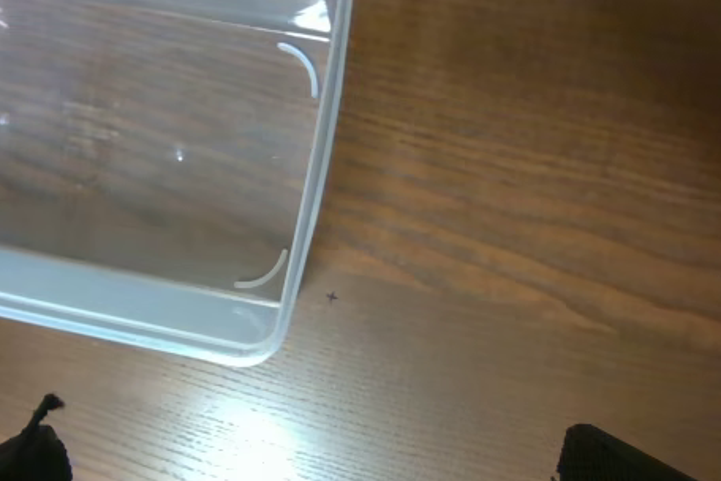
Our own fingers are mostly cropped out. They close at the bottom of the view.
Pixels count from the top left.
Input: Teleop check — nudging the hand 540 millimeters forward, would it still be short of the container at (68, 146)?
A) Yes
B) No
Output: B) No
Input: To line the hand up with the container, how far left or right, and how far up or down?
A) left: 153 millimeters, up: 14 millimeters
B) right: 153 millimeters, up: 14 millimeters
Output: A) left: 153 millimeters, up: 14 millimeters
